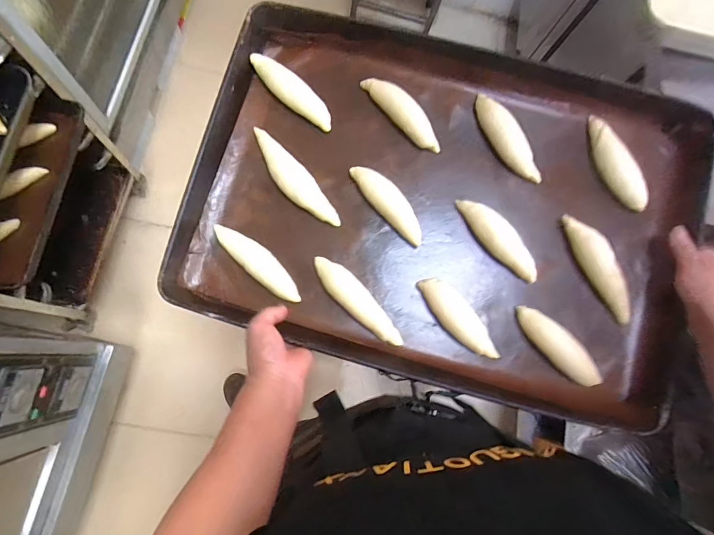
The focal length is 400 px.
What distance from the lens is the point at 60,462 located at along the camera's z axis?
2.796ft

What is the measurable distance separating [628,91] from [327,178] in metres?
0.377

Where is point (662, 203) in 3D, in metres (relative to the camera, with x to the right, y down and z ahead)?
(0.378, -0.080, 0.489)

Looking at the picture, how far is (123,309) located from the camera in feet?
3.863

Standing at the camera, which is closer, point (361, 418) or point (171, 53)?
point (361, 418)

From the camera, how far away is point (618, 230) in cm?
50.6

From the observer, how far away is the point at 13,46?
686mm

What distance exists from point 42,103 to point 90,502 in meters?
0.943

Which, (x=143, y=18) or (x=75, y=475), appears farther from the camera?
(x=143, y=18)

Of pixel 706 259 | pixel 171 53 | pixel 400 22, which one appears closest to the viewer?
pixel 706 259

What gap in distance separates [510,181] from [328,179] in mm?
242

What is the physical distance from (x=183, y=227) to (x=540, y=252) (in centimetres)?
45.0

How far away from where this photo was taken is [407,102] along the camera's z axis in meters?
0.507

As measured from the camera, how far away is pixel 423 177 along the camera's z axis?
532 mm

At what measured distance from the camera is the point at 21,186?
2.569 ft

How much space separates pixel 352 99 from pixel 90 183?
86.6 centimetres

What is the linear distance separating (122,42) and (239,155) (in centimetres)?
86.5

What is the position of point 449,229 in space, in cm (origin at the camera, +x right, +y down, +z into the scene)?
(12.0, -5.0, 51.7)

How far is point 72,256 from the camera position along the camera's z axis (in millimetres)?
1063

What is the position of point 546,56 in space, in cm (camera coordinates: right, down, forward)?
(58.1, -64.8, 120.9)

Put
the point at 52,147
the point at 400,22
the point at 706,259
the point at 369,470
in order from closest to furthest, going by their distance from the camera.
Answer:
the point at 369,470, the point at 706,259, the point at 52,147, the point at 400,22

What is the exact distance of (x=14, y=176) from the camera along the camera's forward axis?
775mm

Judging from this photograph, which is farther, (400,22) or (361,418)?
(400,22)
